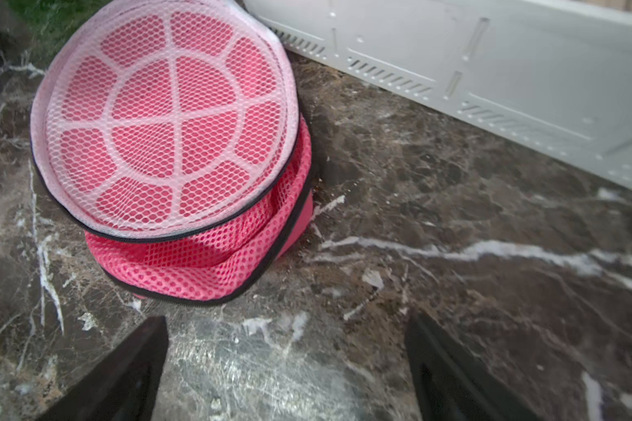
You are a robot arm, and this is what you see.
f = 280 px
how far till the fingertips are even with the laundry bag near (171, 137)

about 11.9 cm

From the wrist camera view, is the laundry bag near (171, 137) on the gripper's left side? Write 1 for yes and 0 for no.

1

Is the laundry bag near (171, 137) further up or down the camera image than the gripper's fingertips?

up

